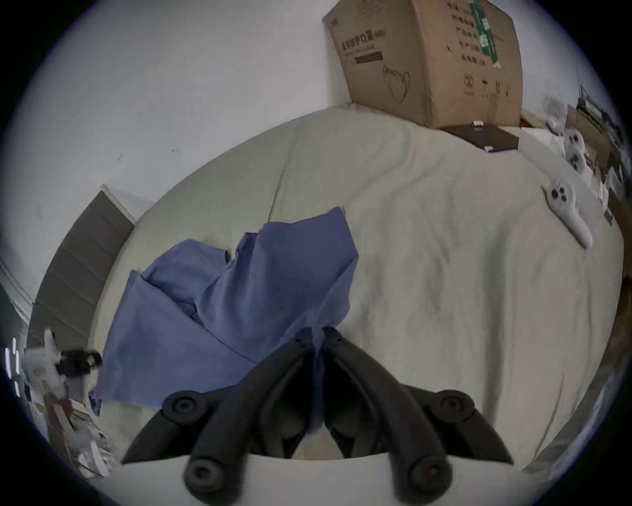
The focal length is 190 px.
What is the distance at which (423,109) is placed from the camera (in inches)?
13.28

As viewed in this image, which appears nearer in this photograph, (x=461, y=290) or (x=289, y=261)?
(x=461, y=290)

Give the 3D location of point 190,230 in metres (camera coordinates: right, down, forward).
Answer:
(-0.292, -0.053, 0.371)

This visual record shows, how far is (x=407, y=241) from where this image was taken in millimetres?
188

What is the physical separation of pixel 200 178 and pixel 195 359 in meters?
0.715

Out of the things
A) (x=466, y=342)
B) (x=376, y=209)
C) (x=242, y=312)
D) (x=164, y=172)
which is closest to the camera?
(x=466, y=342)

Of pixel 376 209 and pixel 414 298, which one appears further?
pixel 376 209

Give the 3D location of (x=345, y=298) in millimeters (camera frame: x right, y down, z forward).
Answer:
(28, 42, 170)

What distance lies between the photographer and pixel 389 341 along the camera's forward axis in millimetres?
138

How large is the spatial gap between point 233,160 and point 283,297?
639 mm

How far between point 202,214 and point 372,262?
0.407 m

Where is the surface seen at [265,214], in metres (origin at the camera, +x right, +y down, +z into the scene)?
(-0.083, -0.063, 0.297)

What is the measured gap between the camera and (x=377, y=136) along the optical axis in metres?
0.370

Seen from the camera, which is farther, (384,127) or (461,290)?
(384,127)

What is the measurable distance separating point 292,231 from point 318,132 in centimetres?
42.6

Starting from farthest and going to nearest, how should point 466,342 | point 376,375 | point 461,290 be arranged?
point 461,290
point 466,342
point 376,375

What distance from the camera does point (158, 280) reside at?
0.809 feet

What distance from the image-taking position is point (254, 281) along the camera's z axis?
0.640 feet

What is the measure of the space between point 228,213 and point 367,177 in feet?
0.885

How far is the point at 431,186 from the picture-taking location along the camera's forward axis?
226mm

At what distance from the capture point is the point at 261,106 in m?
0.680

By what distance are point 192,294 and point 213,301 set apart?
56 mm

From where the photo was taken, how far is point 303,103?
71.4 centimetres
